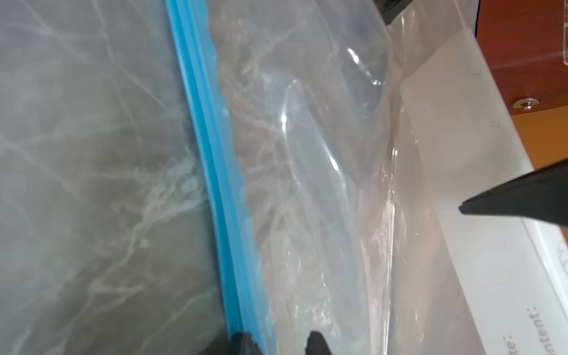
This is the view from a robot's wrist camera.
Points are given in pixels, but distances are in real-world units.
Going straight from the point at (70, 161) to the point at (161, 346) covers 4.7 cm.
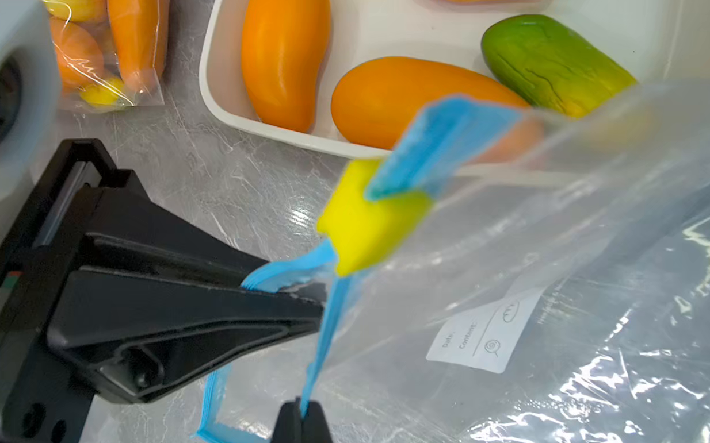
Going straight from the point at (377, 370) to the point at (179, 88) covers 36.6 cm.
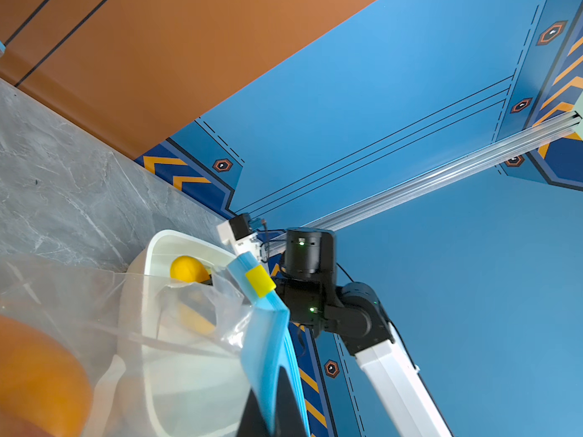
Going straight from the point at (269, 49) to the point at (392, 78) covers 25.9 cm.
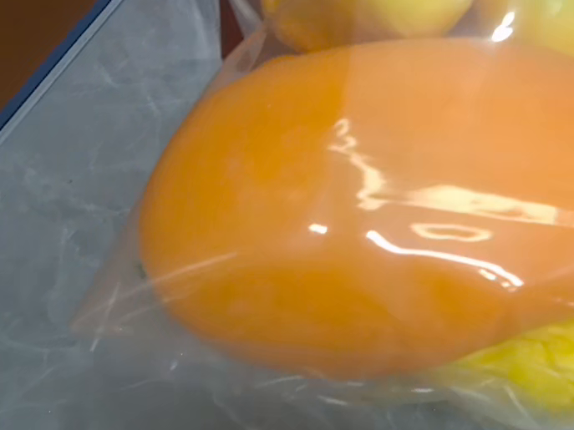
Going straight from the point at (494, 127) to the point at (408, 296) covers 3.9 cm.
